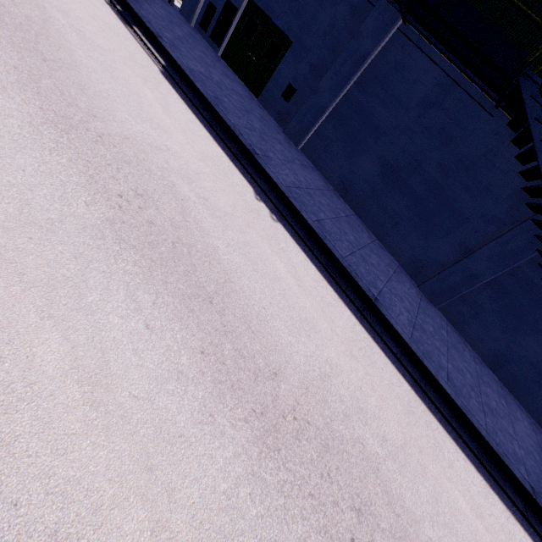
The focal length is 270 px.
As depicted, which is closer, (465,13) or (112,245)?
(112,245)

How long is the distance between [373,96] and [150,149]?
819 centimetres

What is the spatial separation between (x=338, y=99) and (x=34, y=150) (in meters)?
9.70

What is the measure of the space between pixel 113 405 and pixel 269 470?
5.54ft

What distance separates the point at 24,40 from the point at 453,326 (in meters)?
13.1

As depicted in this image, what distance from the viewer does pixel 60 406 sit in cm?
209

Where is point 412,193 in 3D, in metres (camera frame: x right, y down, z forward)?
(4.89, -2.67, 9.35)

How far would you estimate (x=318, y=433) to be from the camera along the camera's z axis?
3.47 metres

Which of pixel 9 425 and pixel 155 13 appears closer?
pixel 9 425

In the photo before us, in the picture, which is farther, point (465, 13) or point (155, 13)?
point (155, 13)

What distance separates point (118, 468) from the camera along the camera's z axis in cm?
208

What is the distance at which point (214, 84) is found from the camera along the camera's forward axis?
9.06m

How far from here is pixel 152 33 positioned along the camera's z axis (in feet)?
26.9

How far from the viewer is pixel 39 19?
5.18 meters

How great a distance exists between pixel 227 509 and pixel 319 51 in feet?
42.1

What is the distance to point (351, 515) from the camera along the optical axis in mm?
3064

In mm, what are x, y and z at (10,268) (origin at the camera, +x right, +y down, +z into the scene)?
(-2333, -27, 2428)

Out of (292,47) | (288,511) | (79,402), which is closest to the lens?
(79,402)

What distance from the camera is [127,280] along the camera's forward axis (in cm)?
307

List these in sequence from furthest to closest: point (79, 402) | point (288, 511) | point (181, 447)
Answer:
point (288, 511), point (181, 447), point (79, 402)

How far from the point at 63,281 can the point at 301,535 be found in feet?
11.0

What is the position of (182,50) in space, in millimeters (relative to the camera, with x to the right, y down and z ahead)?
(-2962, -7384, 9070)

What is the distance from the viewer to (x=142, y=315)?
2.94m
